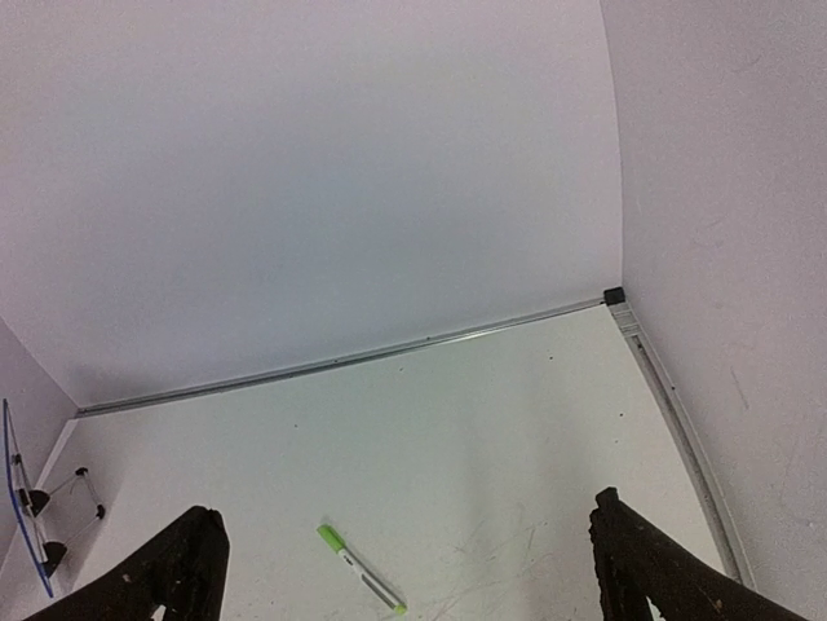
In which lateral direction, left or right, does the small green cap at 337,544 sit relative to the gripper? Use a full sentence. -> Relative to the gripper, the small green cap at 337,544 is on the left.
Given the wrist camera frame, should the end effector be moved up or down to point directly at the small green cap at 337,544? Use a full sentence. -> Seen from the hand camera, aiming at the small green cap at 337,544 calls for a shift down.
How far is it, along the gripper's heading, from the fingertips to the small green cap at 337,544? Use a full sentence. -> The forward offset of the small green cap at 337,544 from the gripper's fingertips along the gripper's pointing direction is 220 mm.
